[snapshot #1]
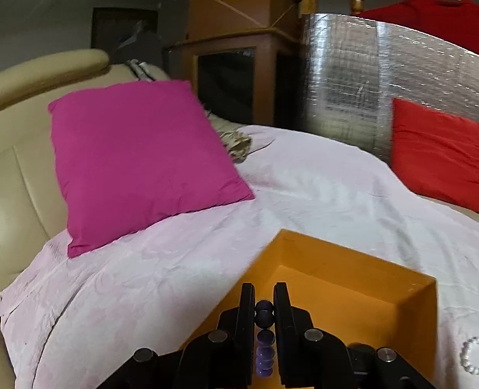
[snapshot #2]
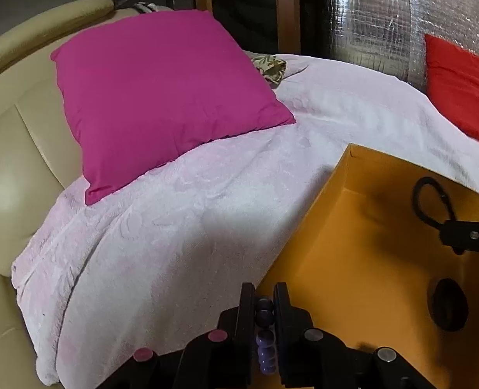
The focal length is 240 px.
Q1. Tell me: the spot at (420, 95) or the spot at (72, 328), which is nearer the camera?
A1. spot at (72, 328)

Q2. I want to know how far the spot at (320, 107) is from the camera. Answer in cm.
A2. 47.8

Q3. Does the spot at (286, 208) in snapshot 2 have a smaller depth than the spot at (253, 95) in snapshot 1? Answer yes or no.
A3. yes

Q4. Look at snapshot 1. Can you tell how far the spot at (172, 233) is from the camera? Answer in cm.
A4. 39.5

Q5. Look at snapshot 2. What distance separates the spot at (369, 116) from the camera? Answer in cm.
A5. 42.9

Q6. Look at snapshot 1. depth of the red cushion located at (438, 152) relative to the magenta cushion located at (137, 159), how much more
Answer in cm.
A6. 20.8

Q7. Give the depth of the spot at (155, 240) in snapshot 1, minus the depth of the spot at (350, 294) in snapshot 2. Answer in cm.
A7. 21.5

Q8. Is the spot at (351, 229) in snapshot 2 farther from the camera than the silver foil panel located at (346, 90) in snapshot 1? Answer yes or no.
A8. no

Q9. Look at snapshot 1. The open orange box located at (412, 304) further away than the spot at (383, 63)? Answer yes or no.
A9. no

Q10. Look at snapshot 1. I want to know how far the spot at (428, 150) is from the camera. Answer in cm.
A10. 62.8

